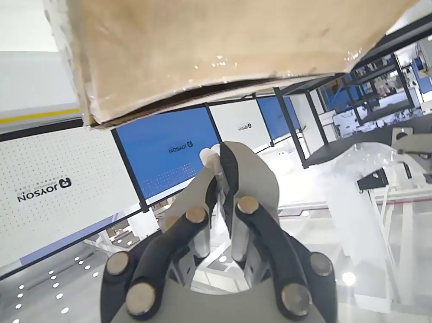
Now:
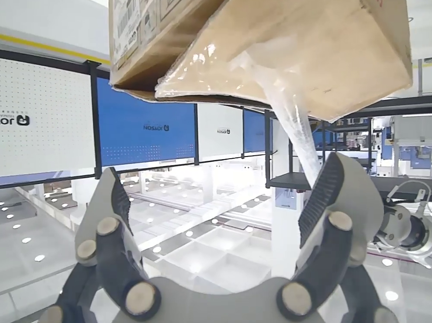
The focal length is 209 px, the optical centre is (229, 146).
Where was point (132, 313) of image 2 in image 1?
on the gripper
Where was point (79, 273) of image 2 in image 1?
on the gripper
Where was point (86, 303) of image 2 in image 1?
on the gripper
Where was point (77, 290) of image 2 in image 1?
on the gripper
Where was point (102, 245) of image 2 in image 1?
on the gripper
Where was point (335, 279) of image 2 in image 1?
on the gripper
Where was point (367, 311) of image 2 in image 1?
on the gripper
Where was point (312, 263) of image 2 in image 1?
on the gripper
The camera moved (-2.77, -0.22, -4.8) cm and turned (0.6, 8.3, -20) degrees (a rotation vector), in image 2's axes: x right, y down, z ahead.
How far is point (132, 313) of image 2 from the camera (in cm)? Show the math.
In image 1: it moves with the camera, so can't triangulate
Depth by eye: about 5.2 cm
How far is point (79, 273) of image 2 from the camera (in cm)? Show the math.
In image 1: it moves with the camera, so can't triangulate
Depth by eye: about 7.3 cm
